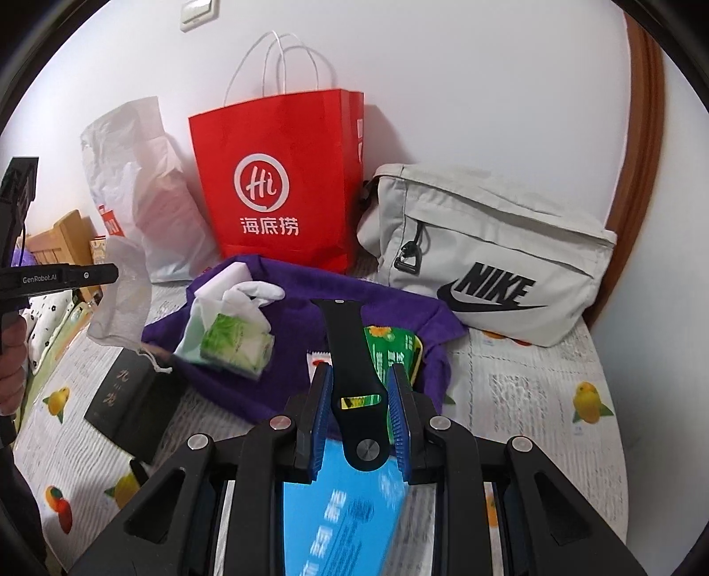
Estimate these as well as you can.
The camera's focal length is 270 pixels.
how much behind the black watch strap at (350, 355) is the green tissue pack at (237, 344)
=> 14.2 centimetres.
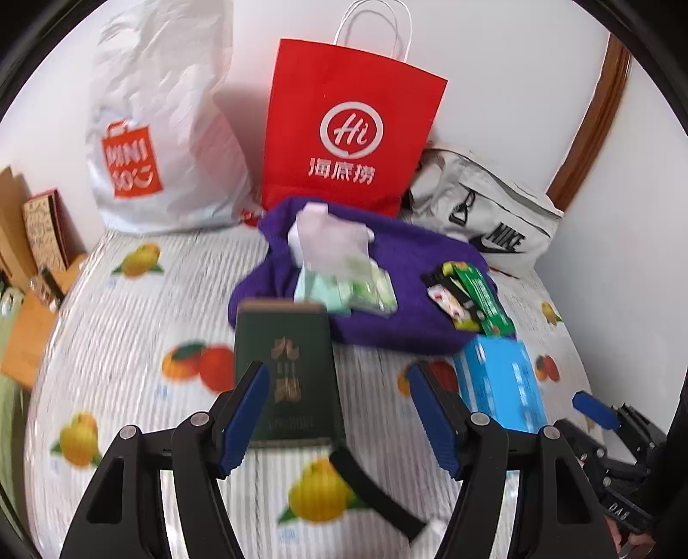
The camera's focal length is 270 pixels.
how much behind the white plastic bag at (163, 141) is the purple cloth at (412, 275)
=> 18.5 centimetres.
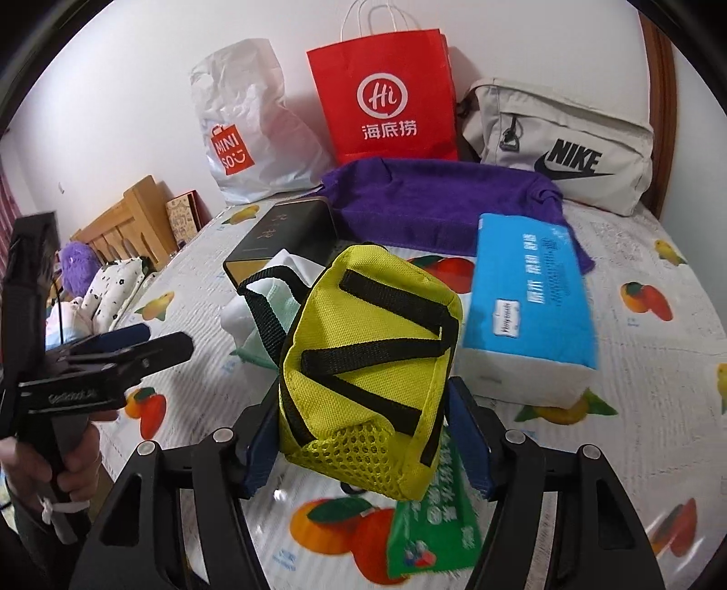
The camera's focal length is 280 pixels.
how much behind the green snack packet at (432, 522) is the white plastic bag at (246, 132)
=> 25.2 centimetres.
